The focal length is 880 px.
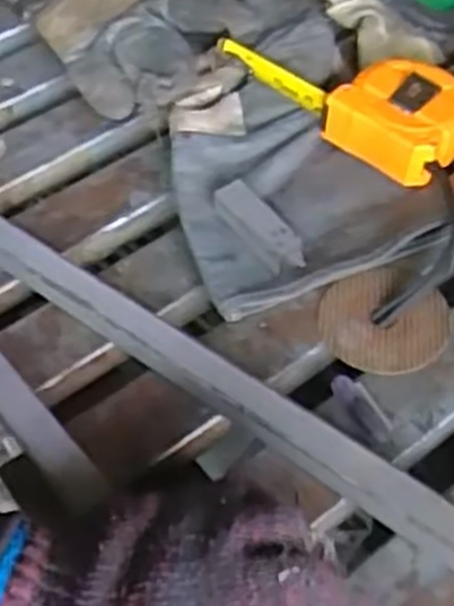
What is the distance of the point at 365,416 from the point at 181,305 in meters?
0.133

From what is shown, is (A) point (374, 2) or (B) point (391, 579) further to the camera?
(A) point (374, 2)

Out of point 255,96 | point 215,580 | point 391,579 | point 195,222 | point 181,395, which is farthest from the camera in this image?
point 255,96

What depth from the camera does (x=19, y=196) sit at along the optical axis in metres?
0.588

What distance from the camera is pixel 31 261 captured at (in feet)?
1.665

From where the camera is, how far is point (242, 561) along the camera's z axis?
339 mm

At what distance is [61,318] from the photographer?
1.669 ft

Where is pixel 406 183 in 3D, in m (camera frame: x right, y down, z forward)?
(0.112, -0.074, 0.543)

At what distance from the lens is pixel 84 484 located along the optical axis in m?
0.419

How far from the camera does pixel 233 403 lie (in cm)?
44.0

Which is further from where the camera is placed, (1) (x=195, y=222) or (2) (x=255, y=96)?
(2) (x=255, y=96)

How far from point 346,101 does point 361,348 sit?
165 mm

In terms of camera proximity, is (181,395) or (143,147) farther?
(143,147)

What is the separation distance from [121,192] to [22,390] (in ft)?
0.531

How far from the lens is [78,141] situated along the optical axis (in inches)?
23.85

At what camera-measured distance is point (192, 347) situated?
46.4 cm

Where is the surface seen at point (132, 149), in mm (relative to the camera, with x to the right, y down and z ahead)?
(-64, -104, 595)

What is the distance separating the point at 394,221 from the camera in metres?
0.530

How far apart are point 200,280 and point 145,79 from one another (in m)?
0.155

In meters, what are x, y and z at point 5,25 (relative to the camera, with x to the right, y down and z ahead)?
(-0.172, -0.216, 0.686)

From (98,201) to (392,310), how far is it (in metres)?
0.203

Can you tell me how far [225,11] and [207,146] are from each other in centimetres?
10.0

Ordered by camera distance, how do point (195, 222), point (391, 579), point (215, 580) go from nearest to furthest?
point (215, 580)
point (391, 579)
point (195, 222)
